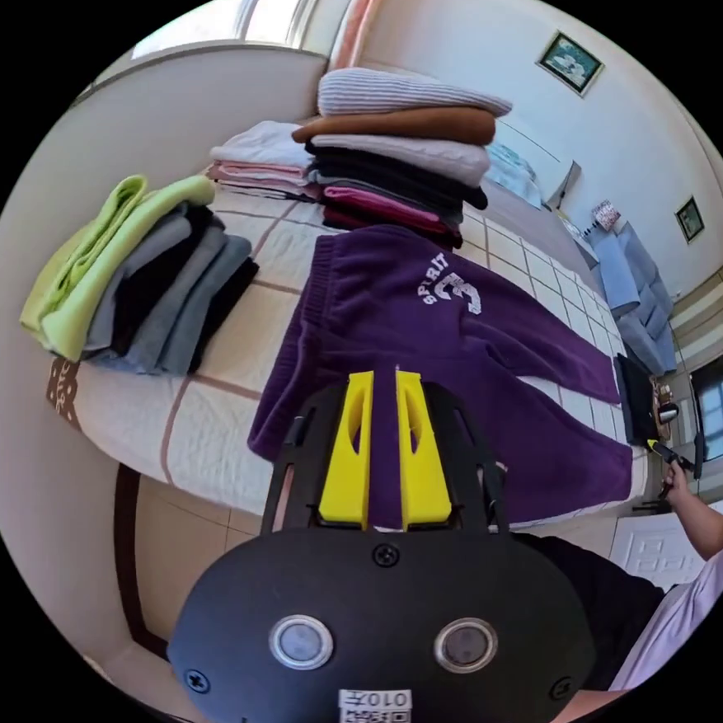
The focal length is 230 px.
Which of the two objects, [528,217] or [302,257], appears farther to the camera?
[528,217]

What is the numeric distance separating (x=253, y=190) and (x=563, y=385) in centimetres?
107.5

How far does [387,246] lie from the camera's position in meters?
0.444

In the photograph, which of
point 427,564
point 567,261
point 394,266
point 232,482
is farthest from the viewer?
point 567,261

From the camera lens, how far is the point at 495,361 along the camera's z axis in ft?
1.309

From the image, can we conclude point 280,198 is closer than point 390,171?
No

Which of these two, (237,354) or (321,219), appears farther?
(321,219)

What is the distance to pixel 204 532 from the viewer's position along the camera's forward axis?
2.407 feet

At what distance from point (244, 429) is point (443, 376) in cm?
34.3

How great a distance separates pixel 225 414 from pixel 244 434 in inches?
1.79

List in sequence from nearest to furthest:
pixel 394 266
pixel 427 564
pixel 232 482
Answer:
pixel 427 564
pixel 232 482
pixel 394 266

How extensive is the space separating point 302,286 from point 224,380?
9.49 inches

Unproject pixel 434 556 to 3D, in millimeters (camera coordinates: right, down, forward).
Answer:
(17, 48, 42)

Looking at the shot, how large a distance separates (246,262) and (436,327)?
1.298ft

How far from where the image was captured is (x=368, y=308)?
1.372 feet

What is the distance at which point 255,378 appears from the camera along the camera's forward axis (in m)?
0.359

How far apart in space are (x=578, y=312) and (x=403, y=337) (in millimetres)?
919

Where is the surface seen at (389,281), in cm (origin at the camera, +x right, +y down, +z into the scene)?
(5.5, -16.1, 44.6)

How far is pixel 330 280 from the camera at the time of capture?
0.415 metres

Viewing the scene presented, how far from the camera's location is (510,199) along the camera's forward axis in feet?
3.662

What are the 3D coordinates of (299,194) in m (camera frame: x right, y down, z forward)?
(-0.185, -0.488, 0.568)

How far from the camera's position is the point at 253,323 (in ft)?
1.320

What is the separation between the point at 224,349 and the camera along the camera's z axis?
0.370m
